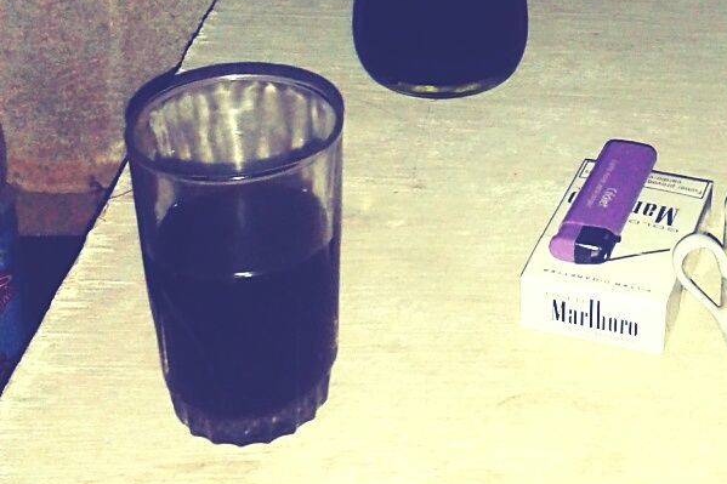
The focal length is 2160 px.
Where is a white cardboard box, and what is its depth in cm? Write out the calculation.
Position in the image: (623, 275)
Edge pixels: (541, 331), (710, 182)
Apparent size = sqrt((710 - 541)^2 + (331 - 182)^2) = 225 px
True size ≈ 8.3 cm
Depth = focal length * true size / apparent size = 2160 * 8.3 / 225 = 79.7 cm
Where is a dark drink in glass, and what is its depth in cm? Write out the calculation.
Position in the image: (242, 243)
Edge pixels: (232, 66), (250, 442)
Apparent size = sqrt((250 - 232)^2 + (442 - 66)^2) = 376 px
True size ≈ 13.3 cm
Depth = focal length * true size / apparent size = 2160 * 13.3 / 376 = 76.4 cm
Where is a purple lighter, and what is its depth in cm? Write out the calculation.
Position in the image: (603, 203)
Edge pixels: (567, 261), (639, 143)
Apparent size = sqrt((639 - 567)^2 + (261 - 143)^2) = 138 px
True size ≈ 5.4 cm
Depth = focal length * true size / apparent size = 2160 * 5.4 / 138 = 84.5 cm
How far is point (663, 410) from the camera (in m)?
0.764
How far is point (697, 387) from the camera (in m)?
0.775
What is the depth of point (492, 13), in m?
0.992
